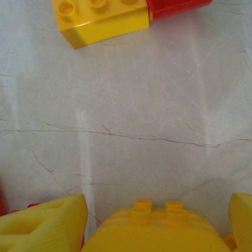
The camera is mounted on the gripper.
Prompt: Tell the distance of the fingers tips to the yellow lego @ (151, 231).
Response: about 2.2 cm

